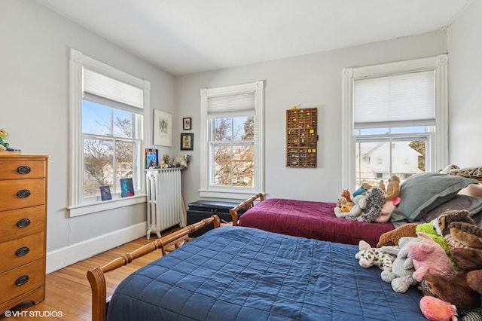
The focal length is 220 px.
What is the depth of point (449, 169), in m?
2.062
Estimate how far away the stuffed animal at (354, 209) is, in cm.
195.6
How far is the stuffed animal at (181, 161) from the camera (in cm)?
381.2
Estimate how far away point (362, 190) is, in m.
2.195
